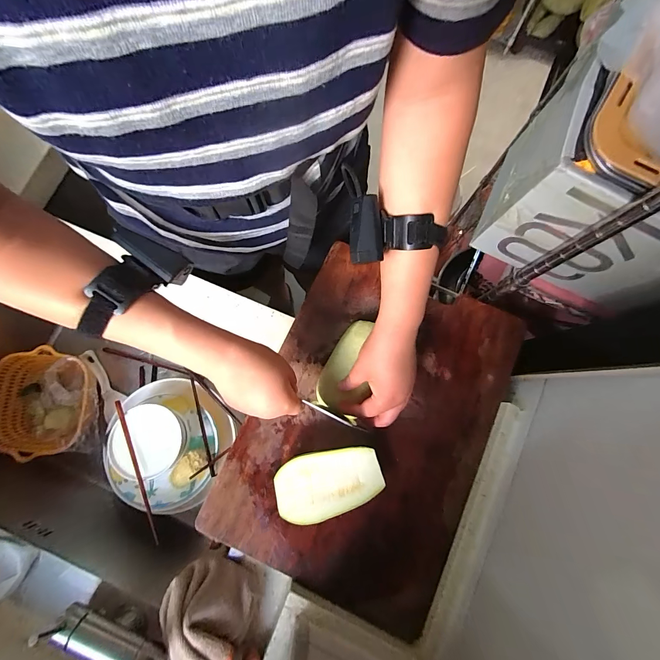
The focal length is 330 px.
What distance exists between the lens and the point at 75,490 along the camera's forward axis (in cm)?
69.4

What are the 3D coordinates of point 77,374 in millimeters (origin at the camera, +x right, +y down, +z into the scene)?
(-531, 93, 690)

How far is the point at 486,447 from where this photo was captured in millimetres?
496

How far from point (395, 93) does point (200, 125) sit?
0.614 ft

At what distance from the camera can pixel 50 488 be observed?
66.3 centimetres

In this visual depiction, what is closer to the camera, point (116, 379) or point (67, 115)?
point (67, 115)

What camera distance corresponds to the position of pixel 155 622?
46.7 cm

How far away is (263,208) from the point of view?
0.343 metres

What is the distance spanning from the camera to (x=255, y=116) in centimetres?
22.8

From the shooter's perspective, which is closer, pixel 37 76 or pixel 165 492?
pixel 37 76

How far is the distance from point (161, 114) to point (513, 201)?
1.207ft

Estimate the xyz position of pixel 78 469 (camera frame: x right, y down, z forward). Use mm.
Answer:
(-547, 305, 716)

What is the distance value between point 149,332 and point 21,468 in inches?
23.60

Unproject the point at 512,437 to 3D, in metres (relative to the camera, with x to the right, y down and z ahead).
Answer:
(0.264, 0.156, 0.471)

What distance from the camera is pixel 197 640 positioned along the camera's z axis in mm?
396

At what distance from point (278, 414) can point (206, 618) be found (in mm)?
285

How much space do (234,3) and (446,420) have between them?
0.508 m

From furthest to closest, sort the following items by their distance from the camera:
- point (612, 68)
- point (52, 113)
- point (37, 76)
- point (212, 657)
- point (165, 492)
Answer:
point (165, 492) > point (212, 657) > point (612, 68) > point (52, 113) > point (37, 76)

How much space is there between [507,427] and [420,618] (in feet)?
0.952

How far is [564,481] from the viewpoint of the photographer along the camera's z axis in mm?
446

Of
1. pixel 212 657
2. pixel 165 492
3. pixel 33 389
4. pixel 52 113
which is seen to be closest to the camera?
pixel 52 113

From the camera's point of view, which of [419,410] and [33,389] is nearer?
[419,410]

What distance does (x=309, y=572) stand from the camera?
18.02 inches
